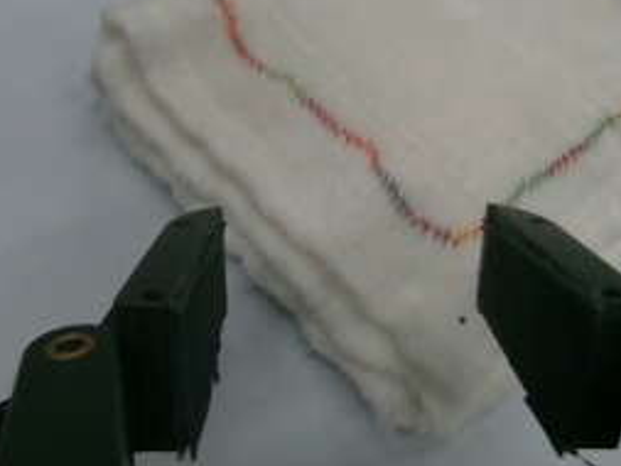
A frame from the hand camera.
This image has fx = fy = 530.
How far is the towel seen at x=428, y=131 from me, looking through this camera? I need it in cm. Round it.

The towel seen at x=428, y=131 sits about 17cm away.

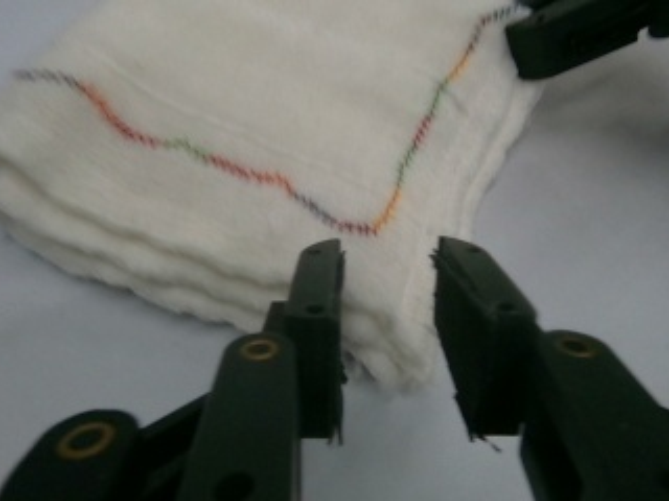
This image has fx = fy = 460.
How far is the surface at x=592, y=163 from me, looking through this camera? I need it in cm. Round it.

The surface at x=592, y=163 sits about 20cm away.

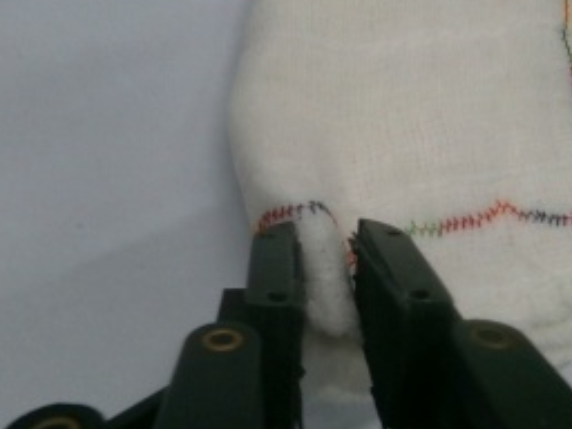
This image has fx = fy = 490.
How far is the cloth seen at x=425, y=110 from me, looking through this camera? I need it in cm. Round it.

The cloth seen at x=425, y=110 sits about 13cm away.

